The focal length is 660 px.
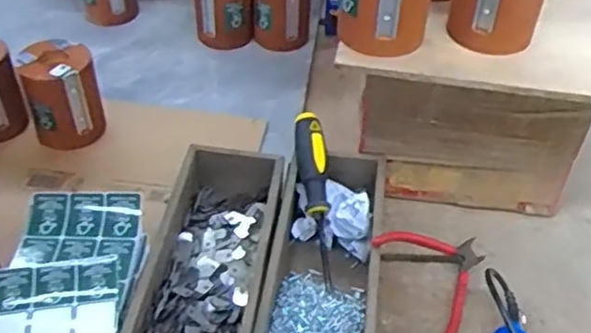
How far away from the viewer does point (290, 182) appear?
0.676 metres

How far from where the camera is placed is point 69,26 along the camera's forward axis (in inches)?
37.83

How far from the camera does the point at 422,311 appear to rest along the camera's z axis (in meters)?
0.632

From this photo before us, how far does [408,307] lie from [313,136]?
0.638 ft

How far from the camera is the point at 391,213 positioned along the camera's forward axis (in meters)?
0.715

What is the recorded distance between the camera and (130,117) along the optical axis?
2.656 feet

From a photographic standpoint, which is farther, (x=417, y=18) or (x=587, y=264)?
(x=587, y=264)

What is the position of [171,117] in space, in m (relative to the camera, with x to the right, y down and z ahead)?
(-0.146, -0.058, 0.787)

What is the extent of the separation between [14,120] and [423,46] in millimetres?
487

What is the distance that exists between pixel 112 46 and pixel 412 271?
0.534m

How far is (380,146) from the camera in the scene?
0.710 metres

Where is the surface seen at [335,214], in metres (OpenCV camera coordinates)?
(0.040, 0.048, 0.657)

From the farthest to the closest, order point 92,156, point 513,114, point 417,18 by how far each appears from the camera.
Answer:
point 92,156 > point 513,114 > point 417,18

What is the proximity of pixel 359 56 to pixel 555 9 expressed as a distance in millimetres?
232

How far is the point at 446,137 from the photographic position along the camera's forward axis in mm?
677

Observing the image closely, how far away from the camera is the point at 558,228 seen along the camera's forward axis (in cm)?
71.7

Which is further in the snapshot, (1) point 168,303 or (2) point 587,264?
(2) point 587,264

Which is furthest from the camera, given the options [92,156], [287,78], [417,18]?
[287,78]

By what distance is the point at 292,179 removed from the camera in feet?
2.232

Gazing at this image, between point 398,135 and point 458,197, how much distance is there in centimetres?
10.1

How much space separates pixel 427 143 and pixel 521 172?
104 millimetres

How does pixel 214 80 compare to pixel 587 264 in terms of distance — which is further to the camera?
pixel 214 80

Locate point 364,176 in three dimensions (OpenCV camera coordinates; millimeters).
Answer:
(74, 11, 710)
